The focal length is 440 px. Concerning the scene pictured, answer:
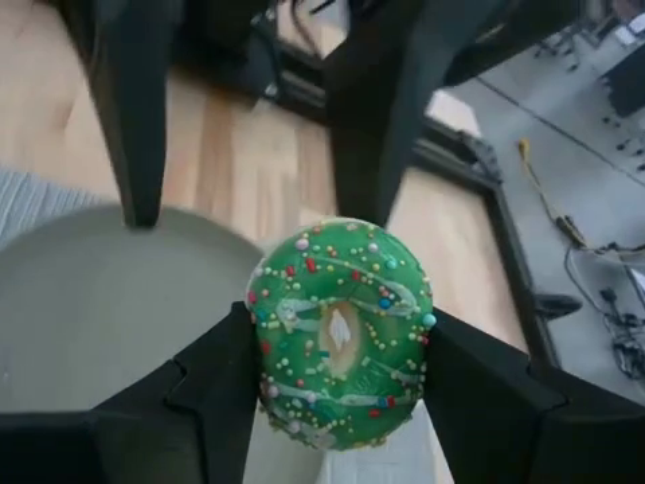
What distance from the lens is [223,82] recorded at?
346 mm

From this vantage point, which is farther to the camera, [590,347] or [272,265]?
[590,347]

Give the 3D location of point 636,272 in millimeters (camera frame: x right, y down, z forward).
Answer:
(2152, 209, 3121)

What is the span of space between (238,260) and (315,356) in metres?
0.19

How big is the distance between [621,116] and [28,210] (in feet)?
18.74

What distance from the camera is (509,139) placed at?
3.23 m

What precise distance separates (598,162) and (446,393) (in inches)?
188.72

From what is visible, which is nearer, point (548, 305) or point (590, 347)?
point (548, 305)

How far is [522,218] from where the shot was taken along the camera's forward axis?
276.1cm

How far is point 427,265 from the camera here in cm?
41.9

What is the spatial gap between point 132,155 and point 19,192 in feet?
0.65

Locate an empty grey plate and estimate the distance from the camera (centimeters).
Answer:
(51,316), 20.6 centimeters

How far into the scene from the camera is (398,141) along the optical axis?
0.11 metres

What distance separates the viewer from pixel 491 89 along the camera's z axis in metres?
3.48

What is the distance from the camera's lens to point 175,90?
1.085ft

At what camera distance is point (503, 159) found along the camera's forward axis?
299.9 cm

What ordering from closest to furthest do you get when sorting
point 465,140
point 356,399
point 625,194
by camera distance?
point 356,399
point 465,140
point 625,194

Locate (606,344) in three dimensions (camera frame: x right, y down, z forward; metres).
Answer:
(1.648, 0.599, 2.627)
